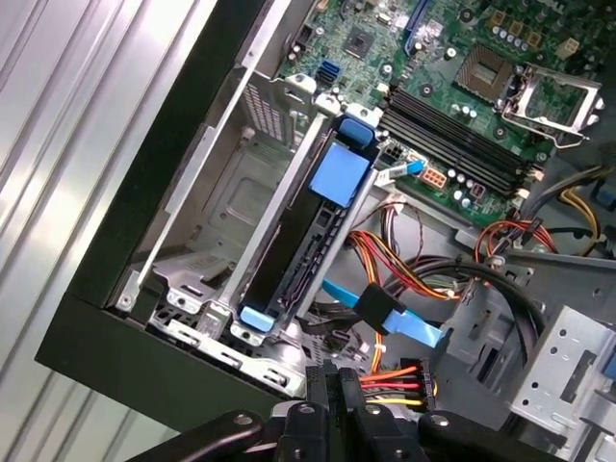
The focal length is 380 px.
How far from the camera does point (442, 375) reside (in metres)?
0.334

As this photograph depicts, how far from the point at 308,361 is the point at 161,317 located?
90 millimetres

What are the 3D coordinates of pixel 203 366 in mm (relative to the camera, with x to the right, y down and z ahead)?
(-49, 61, 177)

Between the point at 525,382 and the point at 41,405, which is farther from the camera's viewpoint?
the point at 41,405

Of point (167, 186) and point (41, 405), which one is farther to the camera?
point (41, 405)

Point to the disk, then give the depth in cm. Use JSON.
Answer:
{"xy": [306, 245], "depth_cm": 19.7}

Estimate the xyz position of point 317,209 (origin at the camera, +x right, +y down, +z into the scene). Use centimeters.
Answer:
(0.5, -1.4, 19.7)

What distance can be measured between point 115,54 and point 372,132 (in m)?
0.277

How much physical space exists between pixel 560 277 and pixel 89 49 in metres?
0.424

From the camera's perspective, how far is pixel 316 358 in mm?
246

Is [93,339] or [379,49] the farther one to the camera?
[379,49]

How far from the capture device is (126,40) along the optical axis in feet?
1.112

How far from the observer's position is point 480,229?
0.349 m

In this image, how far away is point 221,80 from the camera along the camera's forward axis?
0.567 ft

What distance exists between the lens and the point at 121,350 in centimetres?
17.5

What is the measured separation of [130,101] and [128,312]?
238mm

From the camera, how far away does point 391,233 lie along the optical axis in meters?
0.318

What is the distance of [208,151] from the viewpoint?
180 millimetres
